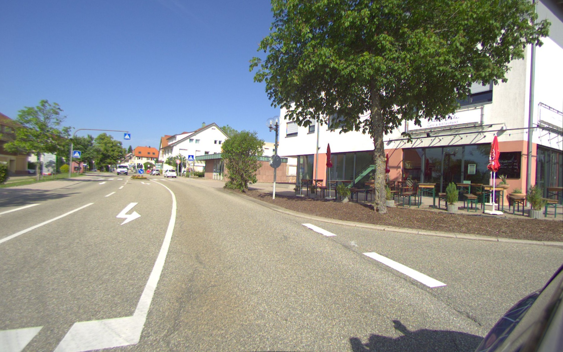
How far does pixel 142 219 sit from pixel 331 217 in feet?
17.8

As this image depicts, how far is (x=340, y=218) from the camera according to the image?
8.75 metres

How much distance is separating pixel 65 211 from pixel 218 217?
4.97 meters

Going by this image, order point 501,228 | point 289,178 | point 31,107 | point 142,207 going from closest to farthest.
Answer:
point 501,228, point 142,207, point 31,107, point 289,178

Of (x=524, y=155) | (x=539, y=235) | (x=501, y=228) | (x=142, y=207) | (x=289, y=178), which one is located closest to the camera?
(x=539, y=235)

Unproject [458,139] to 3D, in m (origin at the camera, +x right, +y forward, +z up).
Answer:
(8.22, 13.23, 1.44)

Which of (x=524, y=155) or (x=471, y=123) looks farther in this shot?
(x=471, y=123)

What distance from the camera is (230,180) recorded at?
21.0 meters

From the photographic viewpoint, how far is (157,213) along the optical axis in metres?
9.03

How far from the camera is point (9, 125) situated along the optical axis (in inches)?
904

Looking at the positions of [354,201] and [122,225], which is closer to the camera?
[122,225]

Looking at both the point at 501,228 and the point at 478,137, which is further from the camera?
the point at 478,137

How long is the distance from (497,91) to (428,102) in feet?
14.1

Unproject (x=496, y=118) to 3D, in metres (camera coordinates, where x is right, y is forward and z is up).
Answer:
(9.00, 11.99, 2.15)

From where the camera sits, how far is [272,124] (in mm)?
13516

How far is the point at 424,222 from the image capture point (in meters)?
7.63

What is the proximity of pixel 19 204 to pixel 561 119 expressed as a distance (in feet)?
72.7

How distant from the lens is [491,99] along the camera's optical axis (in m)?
12.3

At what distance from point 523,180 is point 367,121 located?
6.40 metres

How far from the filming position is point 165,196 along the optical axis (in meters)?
14.7

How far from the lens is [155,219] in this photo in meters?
8.03

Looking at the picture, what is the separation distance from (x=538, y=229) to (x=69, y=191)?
20.6 m

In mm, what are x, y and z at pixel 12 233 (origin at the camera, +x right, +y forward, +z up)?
(-5476, 6000, -1214)
